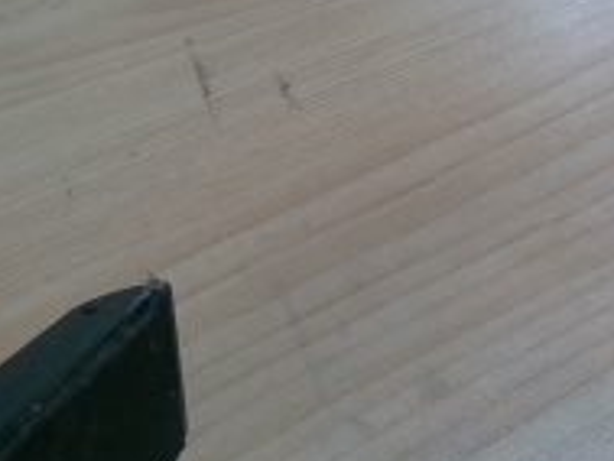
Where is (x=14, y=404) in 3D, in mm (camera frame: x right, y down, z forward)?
(-26, 16, 69)

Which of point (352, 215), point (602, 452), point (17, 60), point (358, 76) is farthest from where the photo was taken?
point (17, 60)

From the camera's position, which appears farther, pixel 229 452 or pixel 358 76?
pixel 358 76

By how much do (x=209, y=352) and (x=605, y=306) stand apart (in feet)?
0.285

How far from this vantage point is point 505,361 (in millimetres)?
139

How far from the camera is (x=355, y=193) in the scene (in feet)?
0.581

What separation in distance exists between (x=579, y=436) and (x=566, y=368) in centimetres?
1.4

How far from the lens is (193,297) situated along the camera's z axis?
0.561 feet

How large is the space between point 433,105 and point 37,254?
0.357ft

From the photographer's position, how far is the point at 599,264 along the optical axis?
14.7 centimetres

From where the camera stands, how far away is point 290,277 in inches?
6.57

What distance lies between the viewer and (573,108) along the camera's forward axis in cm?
17.5

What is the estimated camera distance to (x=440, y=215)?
166 mm

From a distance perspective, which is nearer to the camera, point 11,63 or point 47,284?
point 47,284

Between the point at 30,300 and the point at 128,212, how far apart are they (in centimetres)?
3.1

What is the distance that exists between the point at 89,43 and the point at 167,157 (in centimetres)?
6.4

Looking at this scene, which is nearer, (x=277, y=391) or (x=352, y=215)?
(x=277, y=391)

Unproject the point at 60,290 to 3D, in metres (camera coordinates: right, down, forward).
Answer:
(-0.059, 0.015, 0.182)

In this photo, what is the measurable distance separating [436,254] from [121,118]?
10.6cm

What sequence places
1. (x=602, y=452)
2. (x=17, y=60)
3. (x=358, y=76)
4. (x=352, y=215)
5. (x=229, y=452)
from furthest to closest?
(x=17, y=60) → (x=358, y=76) → (x=352, y=215) → (x=229, y=452) → (x=602, y=452)

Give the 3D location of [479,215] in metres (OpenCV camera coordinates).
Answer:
(0.041, -0.003, 0.163)

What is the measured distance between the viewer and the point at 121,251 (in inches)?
7.28

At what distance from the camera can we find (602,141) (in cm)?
16.7
